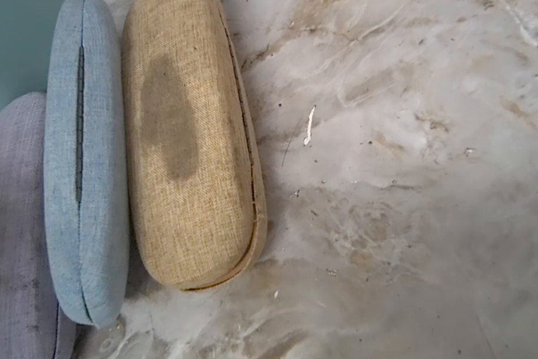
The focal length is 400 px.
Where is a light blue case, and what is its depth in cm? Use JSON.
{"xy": [86, 160], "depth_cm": 17.4}
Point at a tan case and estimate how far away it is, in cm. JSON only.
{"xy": [196, 189], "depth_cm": 17.2}
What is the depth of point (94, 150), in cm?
17.4
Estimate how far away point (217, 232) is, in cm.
16.8
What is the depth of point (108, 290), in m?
0.167
